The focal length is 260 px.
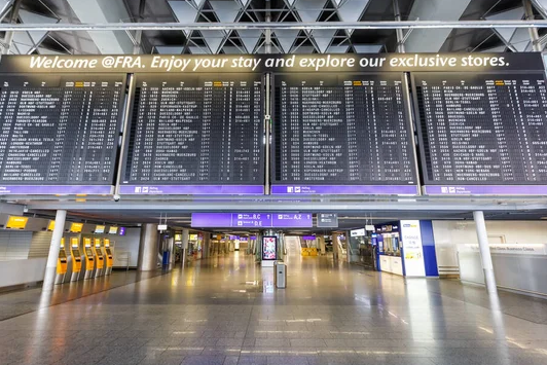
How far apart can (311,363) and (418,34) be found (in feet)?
33.2

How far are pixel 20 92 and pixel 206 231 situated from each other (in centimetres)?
1988

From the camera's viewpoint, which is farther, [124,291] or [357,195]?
[124,291]

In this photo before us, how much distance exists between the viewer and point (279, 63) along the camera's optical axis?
5.78 meters

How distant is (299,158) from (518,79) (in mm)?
4901

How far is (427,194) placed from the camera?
5110 mm

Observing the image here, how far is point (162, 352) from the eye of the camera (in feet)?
12.1

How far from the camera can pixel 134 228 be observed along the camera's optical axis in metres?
16.1

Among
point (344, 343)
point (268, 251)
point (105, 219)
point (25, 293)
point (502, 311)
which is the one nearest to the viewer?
point (344, 343)

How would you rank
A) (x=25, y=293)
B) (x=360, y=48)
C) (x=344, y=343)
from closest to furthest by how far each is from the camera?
(x=344, y=343)
(x=25, y=293)
(x=360, y=48)

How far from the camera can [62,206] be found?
8.35 meters

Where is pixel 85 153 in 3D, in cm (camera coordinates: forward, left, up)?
(512, 375, 57)

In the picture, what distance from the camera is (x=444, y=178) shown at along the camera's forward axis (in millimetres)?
5143

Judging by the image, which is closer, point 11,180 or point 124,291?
point 11,180

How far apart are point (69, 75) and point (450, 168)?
8.07 meters

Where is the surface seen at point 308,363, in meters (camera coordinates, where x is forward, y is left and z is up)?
(3.43, -0.46, -2.36)

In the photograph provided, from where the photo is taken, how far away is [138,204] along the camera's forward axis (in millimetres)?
8318

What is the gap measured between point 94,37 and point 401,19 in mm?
10256

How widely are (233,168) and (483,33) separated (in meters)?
11.3

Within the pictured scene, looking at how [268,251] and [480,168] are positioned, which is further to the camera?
[268,251]

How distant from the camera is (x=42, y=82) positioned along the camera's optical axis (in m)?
5.42

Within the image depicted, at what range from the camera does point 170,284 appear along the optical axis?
10.1m

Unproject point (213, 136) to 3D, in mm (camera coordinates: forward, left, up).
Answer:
(5309, 1232, 943)
